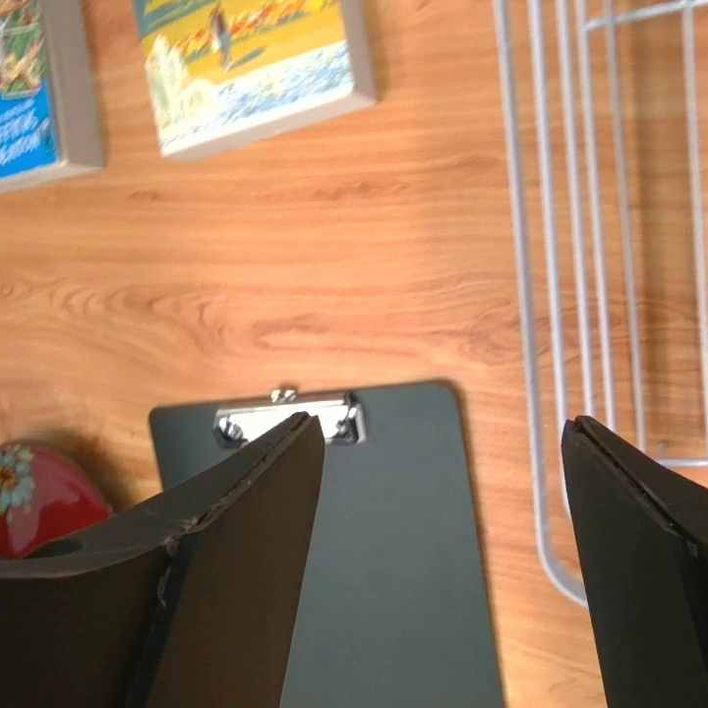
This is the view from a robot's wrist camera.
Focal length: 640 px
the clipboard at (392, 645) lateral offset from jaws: left 2.6 cm
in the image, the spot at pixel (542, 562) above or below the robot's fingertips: below
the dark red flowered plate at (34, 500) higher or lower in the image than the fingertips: lower
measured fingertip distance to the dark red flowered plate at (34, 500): 42.2 cm
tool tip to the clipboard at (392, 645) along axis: 2.0 cm
